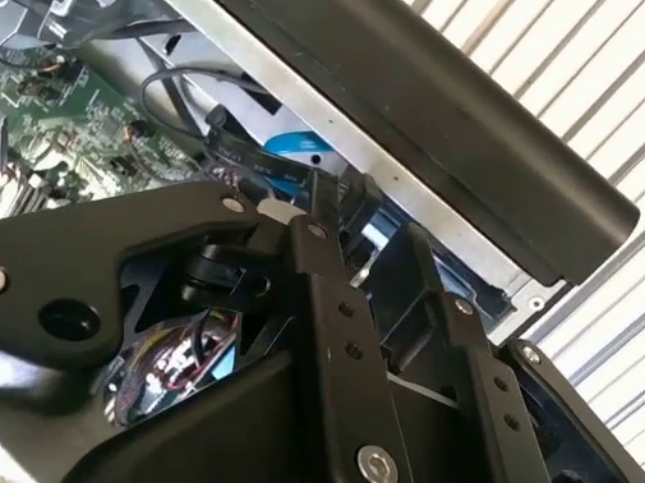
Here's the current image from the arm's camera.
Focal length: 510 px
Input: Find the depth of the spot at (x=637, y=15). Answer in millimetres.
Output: Approximately 272 millimetres
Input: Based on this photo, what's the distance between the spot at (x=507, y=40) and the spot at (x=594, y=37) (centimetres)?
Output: Approximately 4.8 centimetres
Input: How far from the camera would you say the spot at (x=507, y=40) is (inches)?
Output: Approximately 11.5 inches
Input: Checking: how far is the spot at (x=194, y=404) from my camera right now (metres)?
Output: Approximately 0.071 metres
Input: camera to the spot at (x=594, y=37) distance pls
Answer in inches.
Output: Approximately 11.0 inches
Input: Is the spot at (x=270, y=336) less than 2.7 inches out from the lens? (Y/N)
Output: N
